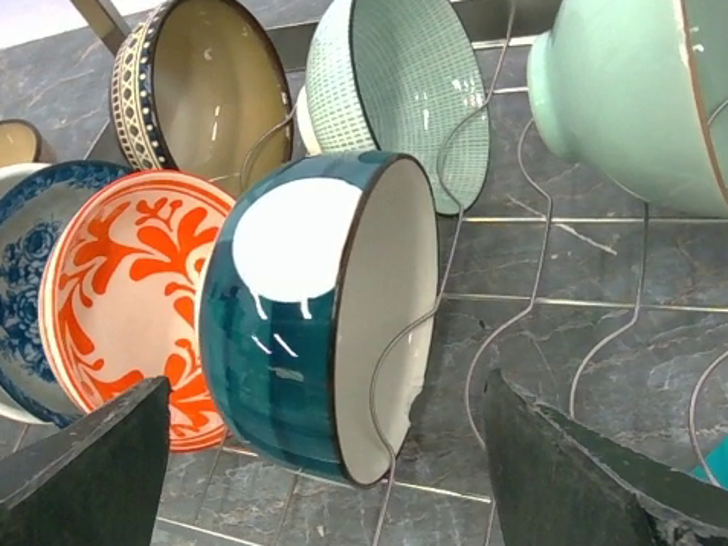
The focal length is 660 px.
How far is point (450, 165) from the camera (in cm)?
32.5
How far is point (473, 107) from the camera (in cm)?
33.0
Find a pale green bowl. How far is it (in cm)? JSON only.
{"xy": [391, 81], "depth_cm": 33.0}
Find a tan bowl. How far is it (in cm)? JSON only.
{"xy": [5, 145], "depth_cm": 47.1}
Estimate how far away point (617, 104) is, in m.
0.212
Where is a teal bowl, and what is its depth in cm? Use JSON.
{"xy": [324, 256], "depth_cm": 17.6}
